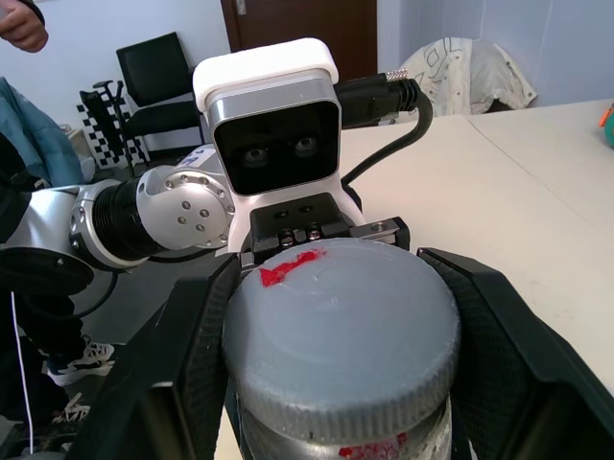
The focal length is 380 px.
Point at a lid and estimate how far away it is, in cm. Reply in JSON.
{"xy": [337, 330], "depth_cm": 7.1}
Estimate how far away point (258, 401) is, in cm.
6.5
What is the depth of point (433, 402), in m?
0.065
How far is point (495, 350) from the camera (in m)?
0.064
